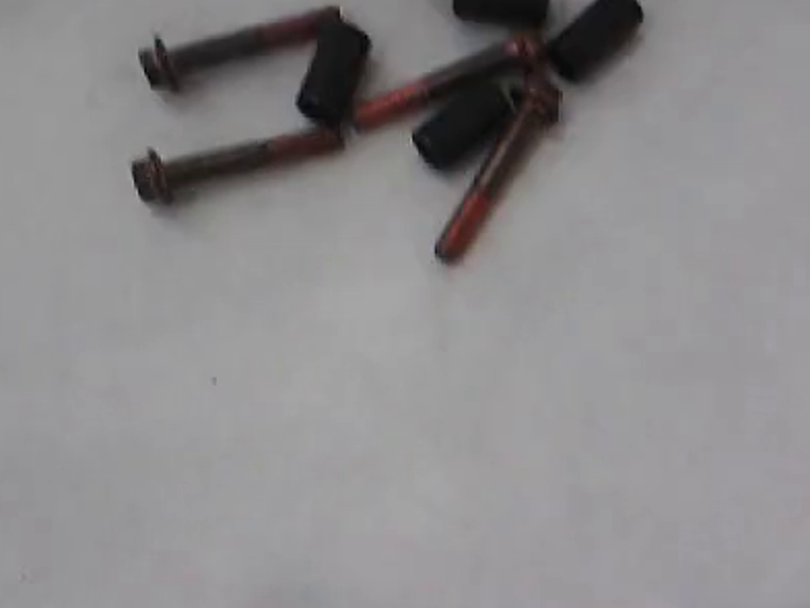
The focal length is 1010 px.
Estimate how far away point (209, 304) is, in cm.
36.4
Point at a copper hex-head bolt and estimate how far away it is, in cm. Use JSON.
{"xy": [543, 99], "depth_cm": 36.5}
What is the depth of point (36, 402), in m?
0.359
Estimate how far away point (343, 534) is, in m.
0.345
